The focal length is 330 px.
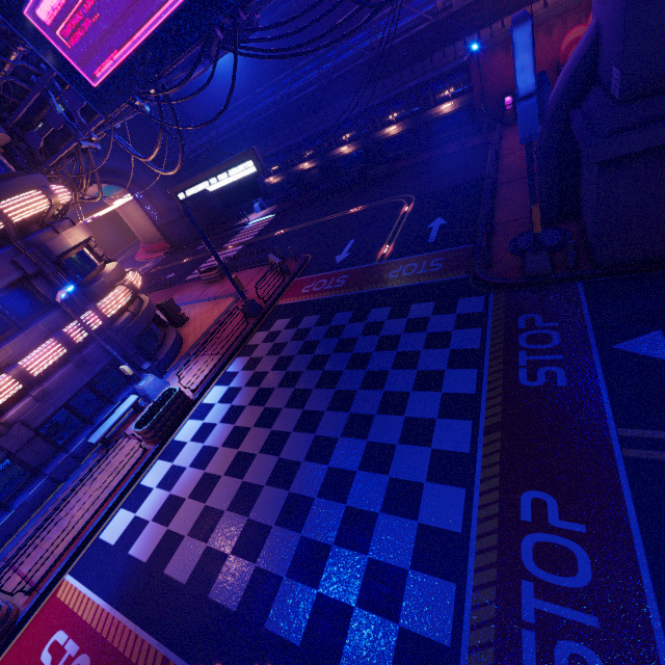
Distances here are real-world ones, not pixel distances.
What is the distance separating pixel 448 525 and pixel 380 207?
72.8 ft

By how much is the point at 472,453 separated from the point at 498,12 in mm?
35330

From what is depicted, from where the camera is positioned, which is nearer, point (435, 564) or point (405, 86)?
point (435, 564)

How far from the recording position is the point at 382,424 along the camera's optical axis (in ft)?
31.8

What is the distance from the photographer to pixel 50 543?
11.2 metres

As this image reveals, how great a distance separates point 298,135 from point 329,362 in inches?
1168

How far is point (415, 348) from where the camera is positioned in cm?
1157

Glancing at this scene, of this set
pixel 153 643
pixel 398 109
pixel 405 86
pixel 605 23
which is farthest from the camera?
pixel 398 109

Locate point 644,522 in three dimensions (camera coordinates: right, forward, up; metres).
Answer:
(5.47, 5.83, -3.32)

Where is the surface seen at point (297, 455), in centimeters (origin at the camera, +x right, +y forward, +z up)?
(-106, 1008, -373)

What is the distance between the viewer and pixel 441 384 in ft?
32.5

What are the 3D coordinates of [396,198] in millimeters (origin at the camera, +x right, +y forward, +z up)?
(4748, 24703, 9920)

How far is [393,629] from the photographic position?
6102 millimetres

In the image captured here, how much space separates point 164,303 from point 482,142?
86.5 ft

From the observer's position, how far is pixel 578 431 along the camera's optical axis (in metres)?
7.39

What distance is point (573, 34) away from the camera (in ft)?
75.9

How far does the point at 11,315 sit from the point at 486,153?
96.0ft

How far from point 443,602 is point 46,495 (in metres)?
15.3

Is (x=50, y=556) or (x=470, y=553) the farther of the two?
(x=50, y=556)

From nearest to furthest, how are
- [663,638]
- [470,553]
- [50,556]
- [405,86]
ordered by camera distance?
[663,638]
[470,553]
[50,556]
[405,86]

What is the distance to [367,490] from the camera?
8328mm

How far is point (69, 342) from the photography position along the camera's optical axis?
13.5m

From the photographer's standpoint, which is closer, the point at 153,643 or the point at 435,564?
the point at 435,564
